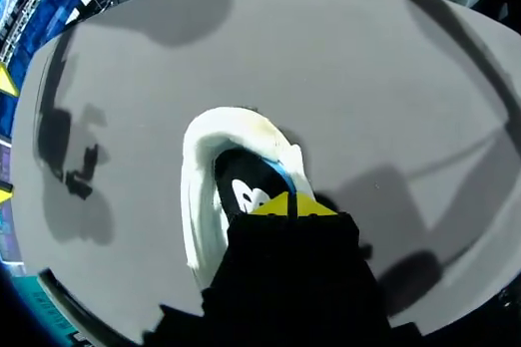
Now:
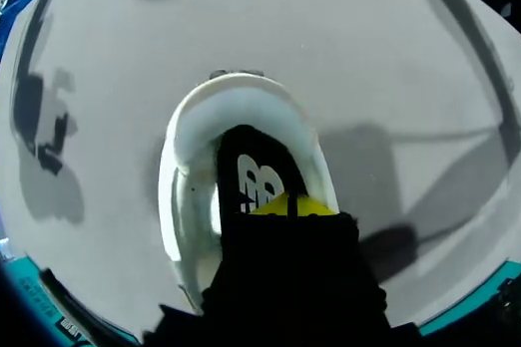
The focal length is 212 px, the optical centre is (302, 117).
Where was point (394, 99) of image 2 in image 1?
[394, 119]
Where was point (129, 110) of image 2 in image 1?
[156, 143]
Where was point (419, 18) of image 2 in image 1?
[412, 40]
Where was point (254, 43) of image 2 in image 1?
[263, 82]
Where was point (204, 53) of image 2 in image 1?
[221, 93]
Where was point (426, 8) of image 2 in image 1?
[418, 30]
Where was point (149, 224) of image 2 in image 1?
[173, 245]
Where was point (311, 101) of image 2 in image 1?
[318, 128]
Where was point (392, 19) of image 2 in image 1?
[386, 46]
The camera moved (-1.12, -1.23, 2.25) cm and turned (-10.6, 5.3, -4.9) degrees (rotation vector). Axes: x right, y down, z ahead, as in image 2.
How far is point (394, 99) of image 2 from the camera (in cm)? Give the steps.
Same point in image 1: (394, 119)
Lens distortion: too large to triangulate
Depth by eye: about 19.9 cm
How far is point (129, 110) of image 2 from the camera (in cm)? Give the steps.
Same point in image 1: (156, 143)
Lens distortion: too large to triangulate
Depth by eye: about 14.8 cm
